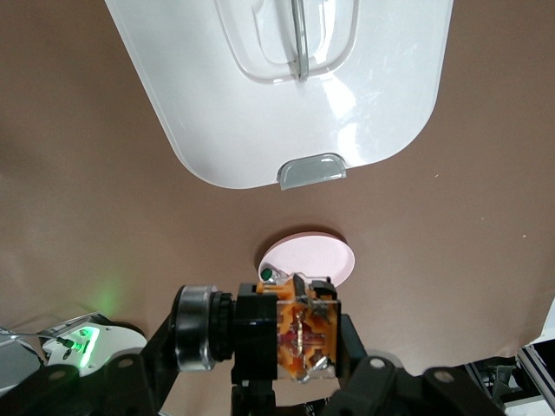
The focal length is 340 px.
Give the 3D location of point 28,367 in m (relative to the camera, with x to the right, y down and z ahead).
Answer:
(-0.582, 0.359, 0.771)

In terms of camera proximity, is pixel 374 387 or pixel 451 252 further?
pixel 451 252

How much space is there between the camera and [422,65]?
265mm

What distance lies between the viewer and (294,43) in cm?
24.1

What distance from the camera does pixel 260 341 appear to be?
0.415 ft

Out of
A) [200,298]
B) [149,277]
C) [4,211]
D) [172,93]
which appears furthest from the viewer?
[149,277]

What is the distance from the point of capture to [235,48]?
0.793 ft

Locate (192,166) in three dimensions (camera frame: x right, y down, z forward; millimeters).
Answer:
(-79, -41, 303)

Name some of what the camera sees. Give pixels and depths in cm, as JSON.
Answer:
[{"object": "orange switch", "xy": [303, 333], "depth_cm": 12.9}]

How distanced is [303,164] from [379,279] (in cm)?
48.8

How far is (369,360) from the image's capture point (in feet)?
0.37

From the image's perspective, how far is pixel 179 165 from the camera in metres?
0.48

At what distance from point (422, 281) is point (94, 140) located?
2.232 feet

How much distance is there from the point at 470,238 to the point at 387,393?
65.8 cm

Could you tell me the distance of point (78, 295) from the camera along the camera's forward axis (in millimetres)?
644

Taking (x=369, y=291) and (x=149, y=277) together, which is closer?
(x=149, y=277)

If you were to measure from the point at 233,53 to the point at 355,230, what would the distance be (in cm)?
42.6

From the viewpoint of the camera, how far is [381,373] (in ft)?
0.35
